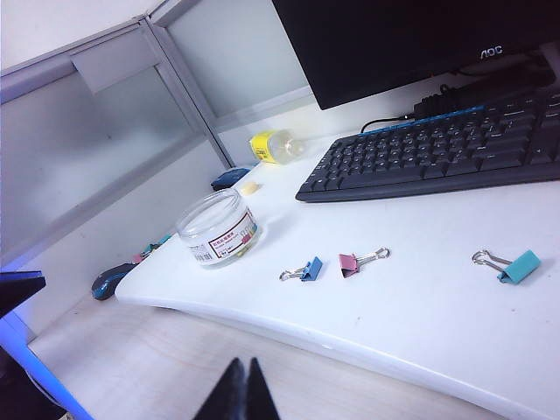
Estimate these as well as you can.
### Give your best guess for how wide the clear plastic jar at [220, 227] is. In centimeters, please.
9.3 cm

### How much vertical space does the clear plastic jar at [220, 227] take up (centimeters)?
6.2 cm

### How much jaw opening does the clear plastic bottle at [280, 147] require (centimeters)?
5.9 cm

